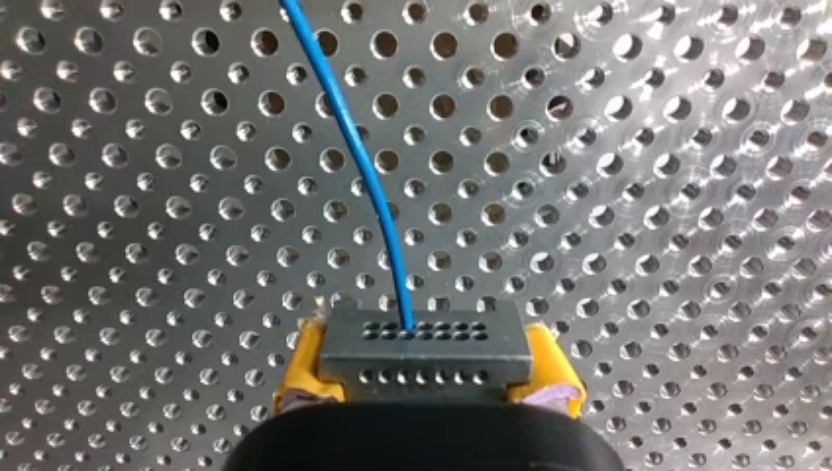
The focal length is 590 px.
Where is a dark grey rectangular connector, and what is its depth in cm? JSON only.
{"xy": [454, 360], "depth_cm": 11.1}
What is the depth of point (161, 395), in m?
0.27
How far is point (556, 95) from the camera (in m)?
0.20
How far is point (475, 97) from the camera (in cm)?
20.4
